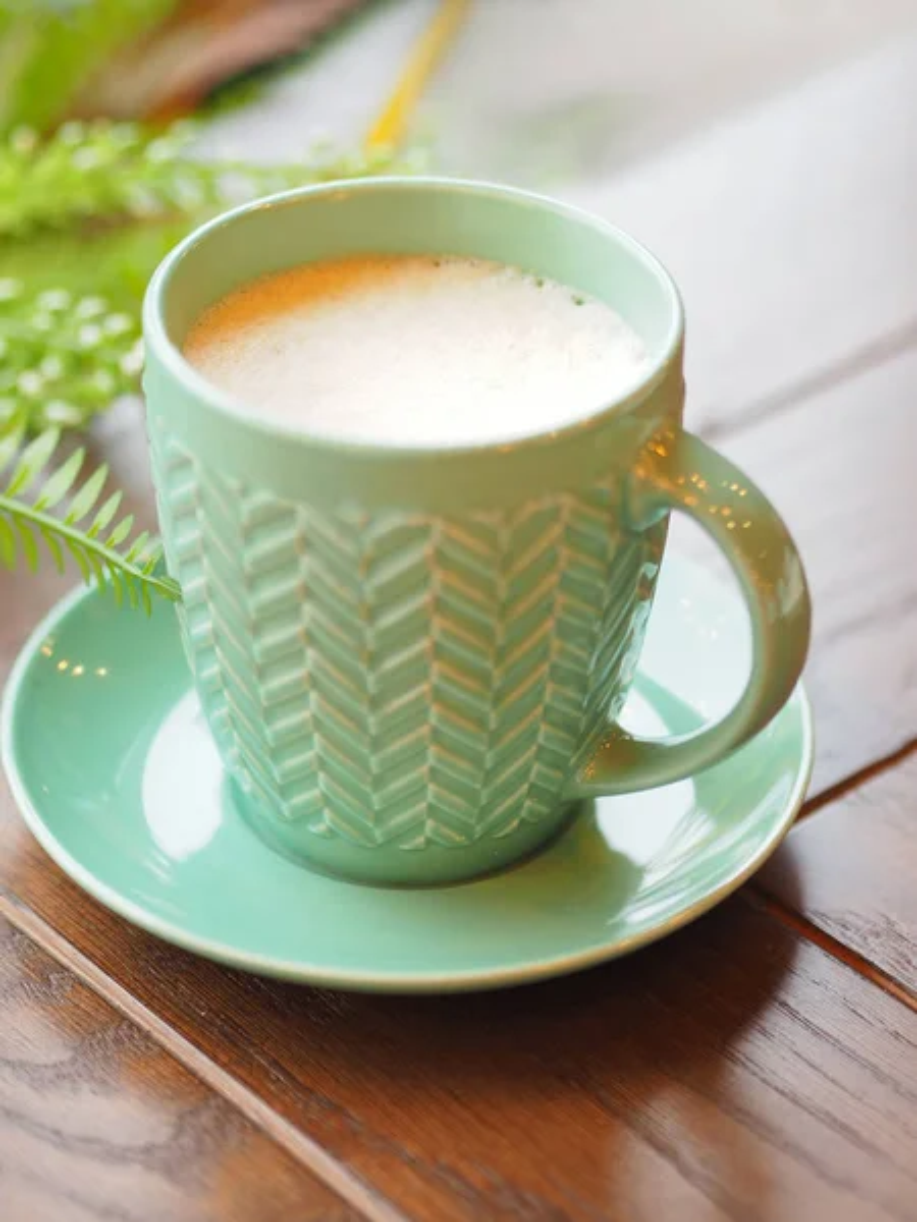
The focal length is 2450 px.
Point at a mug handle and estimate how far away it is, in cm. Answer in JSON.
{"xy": [761, 591], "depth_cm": 38.6}
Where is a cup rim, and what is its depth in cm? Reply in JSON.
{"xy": [400, 449], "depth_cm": 36.6}
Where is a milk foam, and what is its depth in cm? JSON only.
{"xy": [416, 351], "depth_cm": 41.4}
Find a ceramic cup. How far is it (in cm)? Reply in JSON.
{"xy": [439, 563], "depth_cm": 37.5}
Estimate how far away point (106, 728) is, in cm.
45.3
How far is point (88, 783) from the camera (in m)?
0.440
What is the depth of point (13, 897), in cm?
42.8
